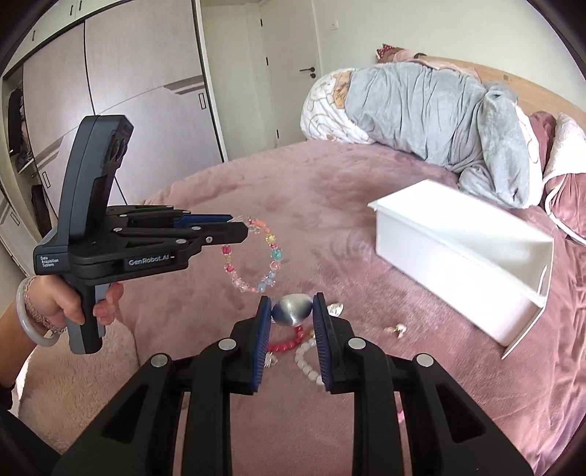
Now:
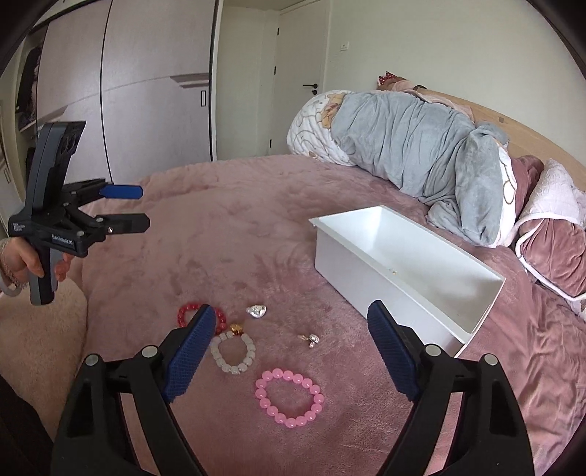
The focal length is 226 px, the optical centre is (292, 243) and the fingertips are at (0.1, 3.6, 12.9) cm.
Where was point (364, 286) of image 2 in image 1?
[437, 264]
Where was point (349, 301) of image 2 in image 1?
[419, 282]
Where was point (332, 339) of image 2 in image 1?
[416, 326]
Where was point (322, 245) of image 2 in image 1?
[385, 229]
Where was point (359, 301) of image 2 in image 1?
[430, 280]
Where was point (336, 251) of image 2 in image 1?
[404, 234]
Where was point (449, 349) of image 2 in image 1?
[526, 316]
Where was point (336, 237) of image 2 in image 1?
[403, 219]
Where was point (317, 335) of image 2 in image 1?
[403, 324]
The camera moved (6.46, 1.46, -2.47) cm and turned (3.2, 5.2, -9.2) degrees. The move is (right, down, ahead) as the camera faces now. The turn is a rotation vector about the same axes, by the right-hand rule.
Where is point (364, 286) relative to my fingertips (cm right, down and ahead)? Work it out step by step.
In image 1: (437, 264)
Lens distortion: too large to triangulate
Depth by eye ≈ 29.0 cm
Right of the camera ≈ 9.7 cm
Down from the camera ≈ 5.7 cm
From the fingertips = (right, down, depth) − fingertips = (9.7, 5.7, 29.0) − (0.1, 3.6, 12.9) = (9.6, 2.1, 16.1) cm
Would the fingertips close on that exact spot? no
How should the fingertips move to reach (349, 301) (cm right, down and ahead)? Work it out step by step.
In image 1: (419, 282)
Lens distortion: too large to triangulate
Depth by eye ≈ 33.9 cm
Right of the camera ≈ 8.9 cm
Down from the camera ≈ 9.1 cm
From the fingertips = (right, down, depth) − fingertips = (8.9, 9.1, 33.9) − (0.1, 3.6, 12.9) = (8.8, 5.5, 21.0) cm
Would the fingertips close on that exact spot? no
